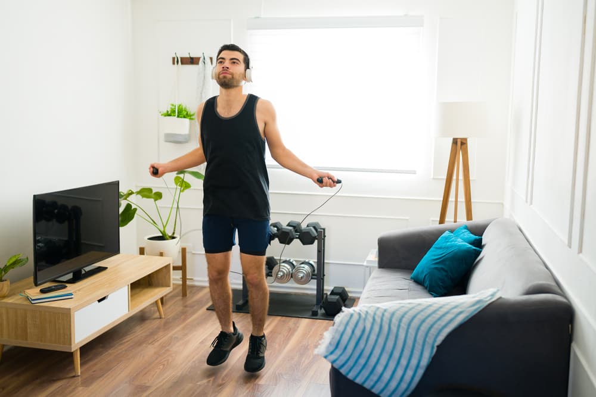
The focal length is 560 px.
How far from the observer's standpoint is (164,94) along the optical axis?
4613 millimetres

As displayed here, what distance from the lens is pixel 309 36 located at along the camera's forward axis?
4.33 m

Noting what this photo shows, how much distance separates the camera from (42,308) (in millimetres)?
2834

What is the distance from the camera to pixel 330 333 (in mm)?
1874

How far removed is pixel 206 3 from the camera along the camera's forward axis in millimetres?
4473

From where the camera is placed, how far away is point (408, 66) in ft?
13.8

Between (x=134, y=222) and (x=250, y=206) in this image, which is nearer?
(x=250, y=206)

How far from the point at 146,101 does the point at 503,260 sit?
10.9 feet

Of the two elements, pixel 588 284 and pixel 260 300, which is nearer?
pixel 588 284

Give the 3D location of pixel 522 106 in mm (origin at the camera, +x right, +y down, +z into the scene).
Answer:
(1300, -535, 3268)

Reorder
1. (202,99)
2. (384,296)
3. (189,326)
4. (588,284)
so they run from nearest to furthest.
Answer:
(588,284) → (384,296) → (189,326) → (202,99)

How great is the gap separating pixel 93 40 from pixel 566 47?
10.6 ft

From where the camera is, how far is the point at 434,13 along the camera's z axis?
4.12m

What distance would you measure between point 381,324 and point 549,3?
1.64 meters

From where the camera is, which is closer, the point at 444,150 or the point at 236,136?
the point at 236,136

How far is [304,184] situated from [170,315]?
1433 mm

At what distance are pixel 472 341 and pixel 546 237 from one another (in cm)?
74

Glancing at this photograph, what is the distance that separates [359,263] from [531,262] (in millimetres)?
2338

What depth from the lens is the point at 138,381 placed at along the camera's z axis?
9.25 feet

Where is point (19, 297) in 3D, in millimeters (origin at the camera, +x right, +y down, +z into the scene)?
(-1449, 519, 2939)

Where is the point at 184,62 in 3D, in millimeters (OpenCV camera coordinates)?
(-913, -1097, 4535)

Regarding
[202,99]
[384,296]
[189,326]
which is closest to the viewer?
[384,296]

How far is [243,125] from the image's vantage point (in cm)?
286
